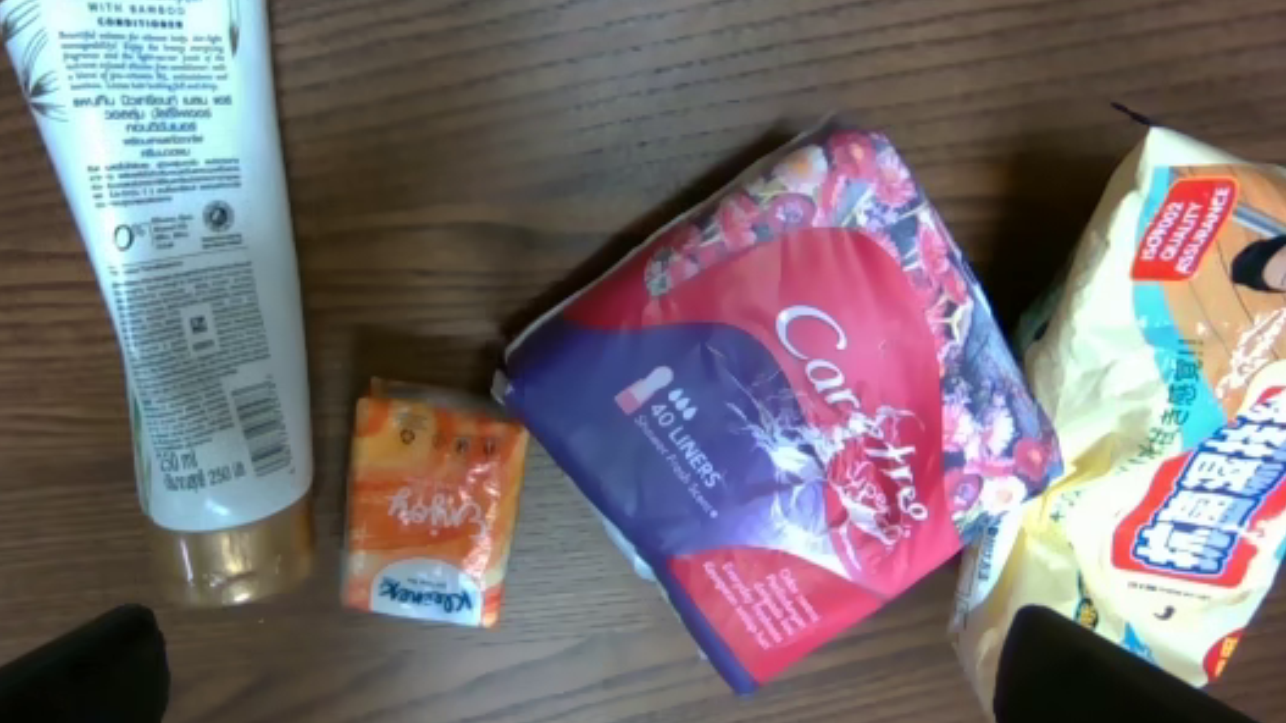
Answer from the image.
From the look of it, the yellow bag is 24.1 cm from the camera.
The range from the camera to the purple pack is 21.4 cm.
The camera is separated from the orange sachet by 24.4 cm.
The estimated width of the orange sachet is 5.2 cm.
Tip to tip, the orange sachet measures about 7.5 cm.
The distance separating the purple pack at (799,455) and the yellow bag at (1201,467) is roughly 13.5 cm.
